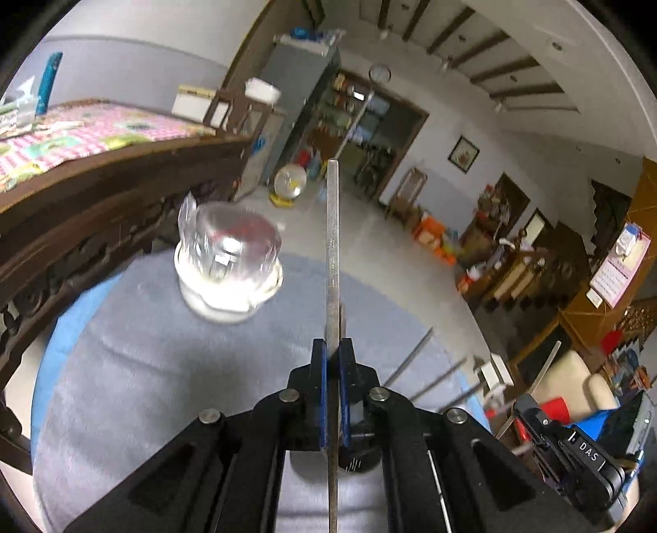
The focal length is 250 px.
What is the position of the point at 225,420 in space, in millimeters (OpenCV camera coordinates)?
(-33, 44, 66)

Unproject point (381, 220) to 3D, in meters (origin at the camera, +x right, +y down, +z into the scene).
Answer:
(0.874, -1.000, 4.008)

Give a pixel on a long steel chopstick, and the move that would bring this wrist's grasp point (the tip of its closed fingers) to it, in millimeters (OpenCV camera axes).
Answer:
(333, 246), offset (3, -52, -5)

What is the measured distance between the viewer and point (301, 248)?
6.755 feet

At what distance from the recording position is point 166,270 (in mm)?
395

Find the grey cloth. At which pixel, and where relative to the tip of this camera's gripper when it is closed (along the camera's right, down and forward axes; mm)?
(144, 369), offset (-242, 82, 120)

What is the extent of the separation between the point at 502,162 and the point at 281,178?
164.02 inches

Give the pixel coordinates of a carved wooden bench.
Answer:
(82, 213)

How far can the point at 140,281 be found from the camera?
34.3 cm

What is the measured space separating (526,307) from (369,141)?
381.9 cm

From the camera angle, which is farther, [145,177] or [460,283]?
[460,283]

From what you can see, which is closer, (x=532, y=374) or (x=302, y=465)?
(x=302, y=465)

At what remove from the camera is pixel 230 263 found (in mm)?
298

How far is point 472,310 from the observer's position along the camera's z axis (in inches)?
112.56

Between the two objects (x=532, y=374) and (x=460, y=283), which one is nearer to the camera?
(x=532, y=374)

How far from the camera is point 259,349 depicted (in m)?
0.379

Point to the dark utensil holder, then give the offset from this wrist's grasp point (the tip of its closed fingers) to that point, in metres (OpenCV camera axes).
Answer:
(357, 463), offset (0.030, 0.154, 0.078)

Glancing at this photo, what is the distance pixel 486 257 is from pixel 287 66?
14.125 ft

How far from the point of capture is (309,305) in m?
0.522

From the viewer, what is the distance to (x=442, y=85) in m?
3.005

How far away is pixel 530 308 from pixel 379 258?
2211mm
